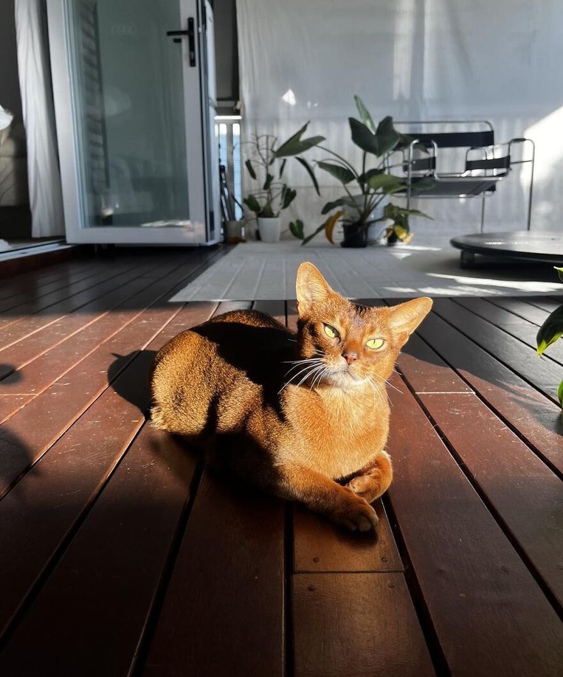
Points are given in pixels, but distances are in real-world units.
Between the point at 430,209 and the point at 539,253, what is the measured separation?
4006 mm

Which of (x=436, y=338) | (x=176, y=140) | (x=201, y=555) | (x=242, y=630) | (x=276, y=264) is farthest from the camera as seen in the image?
(x=176, y=140)

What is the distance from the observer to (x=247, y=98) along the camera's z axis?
667cm

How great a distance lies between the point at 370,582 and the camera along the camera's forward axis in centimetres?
75

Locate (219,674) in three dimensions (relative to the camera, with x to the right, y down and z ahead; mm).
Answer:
(-65, 354, 606)

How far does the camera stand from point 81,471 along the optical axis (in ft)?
3.50

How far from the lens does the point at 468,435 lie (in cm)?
123

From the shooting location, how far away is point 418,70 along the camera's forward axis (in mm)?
6559

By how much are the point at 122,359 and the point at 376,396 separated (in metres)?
1.02

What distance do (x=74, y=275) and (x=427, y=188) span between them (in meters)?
3.19

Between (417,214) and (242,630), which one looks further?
(417,214)

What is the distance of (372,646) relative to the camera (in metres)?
0.64

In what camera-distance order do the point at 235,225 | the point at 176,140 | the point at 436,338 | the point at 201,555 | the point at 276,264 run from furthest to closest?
the point at 235,225
the point at 176,140
the point at 276,264
the point at 436,338
the point at 201,555

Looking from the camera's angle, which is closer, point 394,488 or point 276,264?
point 394,488

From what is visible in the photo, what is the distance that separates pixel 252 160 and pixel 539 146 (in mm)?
3337

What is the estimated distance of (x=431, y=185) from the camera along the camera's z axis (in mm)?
5082

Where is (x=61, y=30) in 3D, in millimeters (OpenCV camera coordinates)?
(-1681, -2352, 4395)

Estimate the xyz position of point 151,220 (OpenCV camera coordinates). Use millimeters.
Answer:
(-1106, -1010, 4918)

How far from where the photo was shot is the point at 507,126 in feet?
21.7

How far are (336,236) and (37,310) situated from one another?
446 cm

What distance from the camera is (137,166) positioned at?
482cm

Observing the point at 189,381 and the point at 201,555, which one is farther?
the point at 189,381

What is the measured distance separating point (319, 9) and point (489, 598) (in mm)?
6979
